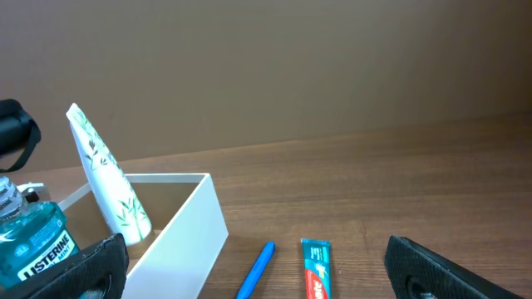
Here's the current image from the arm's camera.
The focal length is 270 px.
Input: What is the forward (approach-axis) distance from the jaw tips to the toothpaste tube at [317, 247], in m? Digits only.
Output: 0.169
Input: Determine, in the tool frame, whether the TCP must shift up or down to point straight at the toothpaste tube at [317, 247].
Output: down
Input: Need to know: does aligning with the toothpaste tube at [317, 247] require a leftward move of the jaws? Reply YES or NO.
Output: NO
